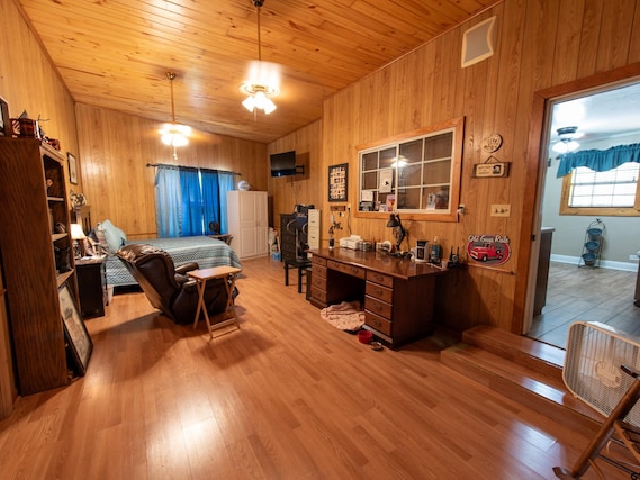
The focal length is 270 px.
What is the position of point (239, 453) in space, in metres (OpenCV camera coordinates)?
(-0.44, 1.16, 1.46)

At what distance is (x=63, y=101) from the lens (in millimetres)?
3734

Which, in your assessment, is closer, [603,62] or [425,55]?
[603,62]

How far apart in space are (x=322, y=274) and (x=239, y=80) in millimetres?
2835

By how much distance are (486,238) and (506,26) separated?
5.76 ft

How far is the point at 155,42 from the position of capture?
274cm

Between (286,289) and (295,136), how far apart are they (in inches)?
145

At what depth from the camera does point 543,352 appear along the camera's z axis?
2.14 metres

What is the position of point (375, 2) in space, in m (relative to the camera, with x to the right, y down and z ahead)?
(0.45, -1.97, 2.29)

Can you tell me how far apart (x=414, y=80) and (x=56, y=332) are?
3.92m

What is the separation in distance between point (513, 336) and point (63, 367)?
3533mm

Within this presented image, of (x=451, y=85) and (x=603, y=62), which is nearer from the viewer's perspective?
(x=603, y=62)

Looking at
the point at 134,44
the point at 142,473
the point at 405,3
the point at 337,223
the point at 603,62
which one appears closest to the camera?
the point at 142,473

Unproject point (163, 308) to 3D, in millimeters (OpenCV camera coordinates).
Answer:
(-1736, 760, 2931)

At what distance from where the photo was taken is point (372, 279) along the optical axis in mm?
2716

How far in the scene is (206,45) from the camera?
9.26 feet

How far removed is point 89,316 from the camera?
3.13 metres

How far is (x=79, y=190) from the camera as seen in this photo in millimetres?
4289

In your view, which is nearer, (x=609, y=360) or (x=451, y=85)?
(x=609, y=360)

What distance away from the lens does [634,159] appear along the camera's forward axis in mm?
5049

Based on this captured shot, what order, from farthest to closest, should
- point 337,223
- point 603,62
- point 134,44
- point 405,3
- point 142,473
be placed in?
point 337,223, point 134,44, point 405,3, point 603,62, point 142,473

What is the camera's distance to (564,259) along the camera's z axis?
6.04 metres

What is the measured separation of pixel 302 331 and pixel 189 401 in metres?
1.30
